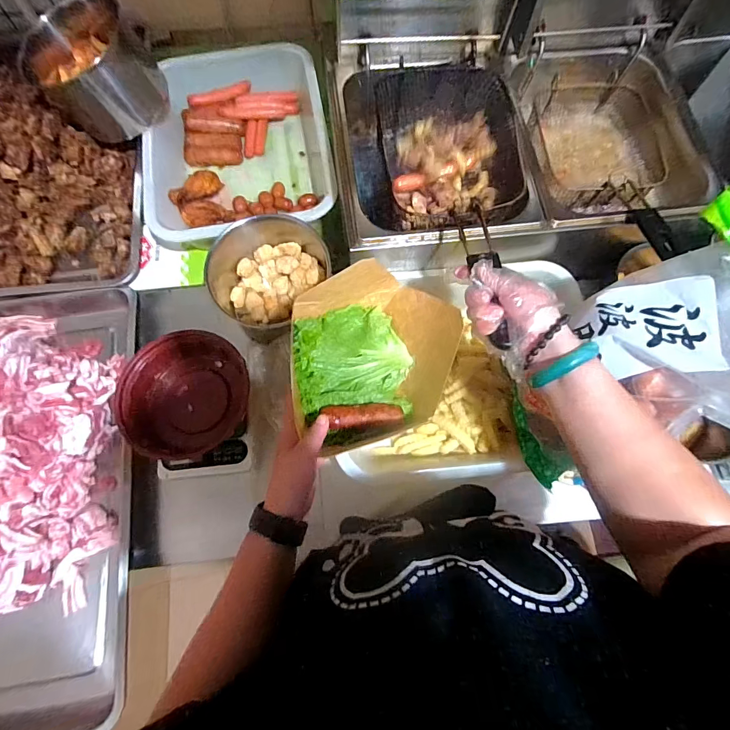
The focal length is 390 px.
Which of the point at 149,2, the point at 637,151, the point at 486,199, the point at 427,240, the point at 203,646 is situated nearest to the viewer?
the point at 203,646

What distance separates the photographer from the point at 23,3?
0.735m

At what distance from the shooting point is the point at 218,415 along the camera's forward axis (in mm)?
567

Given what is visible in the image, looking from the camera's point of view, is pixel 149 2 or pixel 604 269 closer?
pixel 604 269

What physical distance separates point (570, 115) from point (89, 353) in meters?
0.916

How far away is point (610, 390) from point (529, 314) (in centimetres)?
9.7

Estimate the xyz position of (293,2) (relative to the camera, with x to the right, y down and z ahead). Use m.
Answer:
(-0.144, -0.731, 0.778)

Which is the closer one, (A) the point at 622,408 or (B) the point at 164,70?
(A) the point at 622,408

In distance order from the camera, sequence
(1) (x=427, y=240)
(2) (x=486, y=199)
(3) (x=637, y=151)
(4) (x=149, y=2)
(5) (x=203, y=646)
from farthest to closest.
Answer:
1. (4) (x=149, y=2)
2. (3) (x=637, y=151)
3. (2) (x=486, y=199)
4. (1) (x=427, y=240)
5. (5) (x=203, y=646)

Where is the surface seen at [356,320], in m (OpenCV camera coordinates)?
(-0.012, -0.060, 0.526)

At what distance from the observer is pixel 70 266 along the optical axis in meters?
0.654

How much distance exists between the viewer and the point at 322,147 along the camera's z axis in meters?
0.625

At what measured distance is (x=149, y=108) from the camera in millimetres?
633

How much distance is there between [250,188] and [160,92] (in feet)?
0.628

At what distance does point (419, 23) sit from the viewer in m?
0.583

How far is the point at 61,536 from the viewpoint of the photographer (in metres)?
0.526

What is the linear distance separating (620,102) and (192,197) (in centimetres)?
75.8

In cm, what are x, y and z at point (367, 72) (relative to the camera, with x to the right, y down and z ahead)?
(0.4, -44.3, 58.4)

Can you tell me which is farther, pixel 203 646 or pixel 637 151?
pixel 637 151

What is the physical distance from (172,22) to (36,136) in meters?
0.410

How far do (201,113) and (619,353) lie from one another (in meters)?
0.781

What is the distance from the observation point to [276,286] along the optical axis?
63.0 cm

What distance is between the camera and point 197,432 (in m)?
0.559
